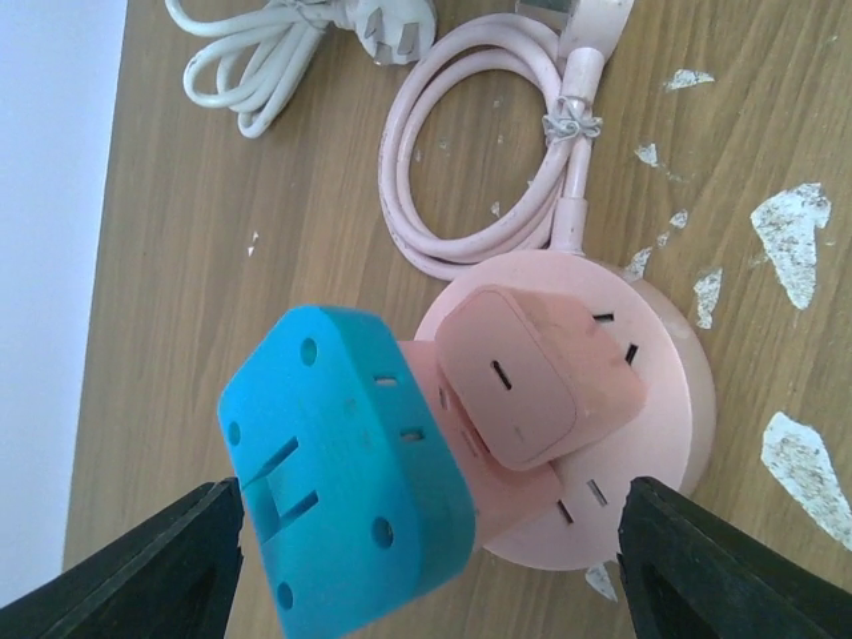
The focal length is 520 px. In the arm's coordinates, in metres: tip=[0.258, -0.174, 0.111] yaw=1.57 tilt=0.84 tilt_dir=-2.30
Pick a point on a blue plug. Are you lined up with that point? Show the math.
Blue plug: pixel (360, 502)
Spot straight below the gripper: (428, 512)
Offset right in the image ≈ -0.013 m
Offset up in the image ≈ 0.001 m
Image right, in the arm's axes = (cos(yaw), sin(yaw)) = (cos(1.57), sin(1.57)) = (0.001, 1.000)
Image up, in the arm's axes = (-sin(yaw), cos(yaw)) = (-1.000, 0.001)
Move = offset right × image right + offset up × image up = -0.013 × (0.001, 1.000) + 0.001 × (-1.000, 0.001) = (-0.001, -0.013) m
Target = tip + move = (0.258, -0.174) + (-0.001, -0.013) = (0.257, -0.187) m
Distance to move = √((-0.001)² + (-0.013)²) = 0.013 m
Lined up (within 0.02 m)? 0.013 < 0.02, so yes
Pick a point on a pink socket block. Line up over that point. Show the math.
Pink socket block: pixel (542, 380)
Spot straight below the gripper: (428, 512)
Offset right in the image ≈ 0.007 m
Offset up in the image ≈ 0.023 m
Image right, in the arm's axes = (cos(yaw), sin(yaw)) = (cos(1.57), sin(1.57)) = (0.001, 1.000)
Image up, in the arm's axes = (-sin(yaw), cos(yaw)) = (-1.000, 0.001)
Move = offset right × image right + offset up × image up = 0.007 × (0.001, 1.000) + 0.023 × (-1.000, 0.001) = (-0.023, 0.007) m
Target = tip + move = (0.258, -0.174) + (-0.023, 0.007) = (0.235, -0.167) m
Distance to move = √((-0.023)² + 0.007²) = 0.024 m
Already lined up (within 0.02 m)? 0.024 ≥ 0.02, so no
